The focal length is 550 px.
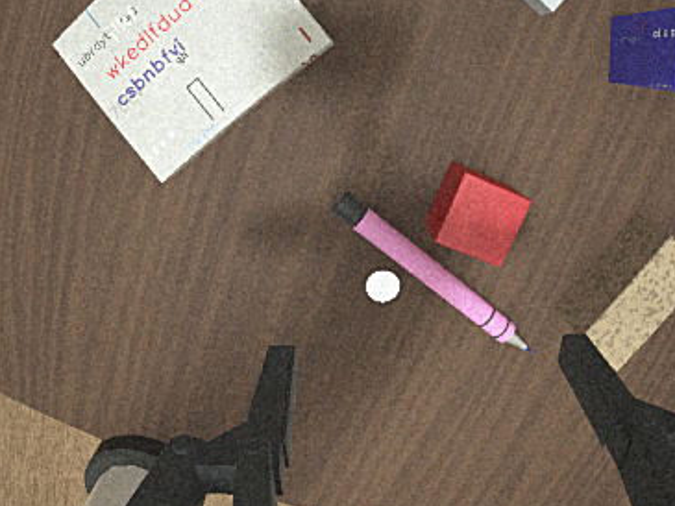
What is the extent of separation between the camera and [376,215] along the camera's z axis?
11.50 inches

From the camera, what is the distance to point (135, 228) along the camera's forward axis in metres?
0.305

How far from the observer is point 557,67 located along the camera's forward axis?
0.272 metres

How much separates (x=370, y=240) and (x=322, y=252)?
3.0 centimetres

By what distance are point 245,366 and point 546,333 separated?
0.619 feet

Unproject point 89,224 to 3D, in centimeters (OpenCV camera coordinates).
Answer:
(-14.8, -1.7, 30.5)

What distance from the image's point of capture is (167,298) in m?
0.319

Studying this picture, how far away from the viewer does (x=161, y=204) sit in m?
0.301

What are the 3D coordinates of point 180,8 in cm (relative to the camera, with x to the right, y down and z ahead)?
(-7.7, -12.0, 24.3)

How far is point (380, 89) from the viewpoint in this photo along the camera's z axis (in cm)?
27.9

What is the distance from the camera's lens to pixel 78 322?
1.069ft

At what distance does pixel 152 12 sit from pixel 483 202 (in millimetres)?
189

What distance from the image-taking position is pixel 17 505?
4.731 ft
